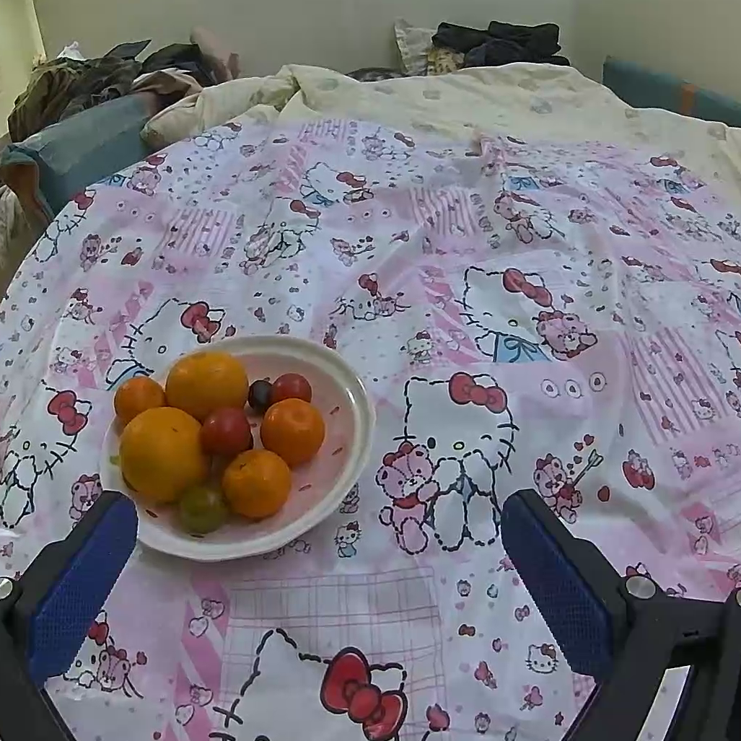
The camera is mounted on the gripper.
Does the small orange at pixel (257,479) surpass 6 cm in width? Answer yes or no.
No.
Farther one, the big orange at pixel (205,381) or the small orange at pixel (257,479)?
The big orange.
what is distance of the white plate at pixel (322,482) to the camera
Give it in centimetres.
Around 28.1 cm.
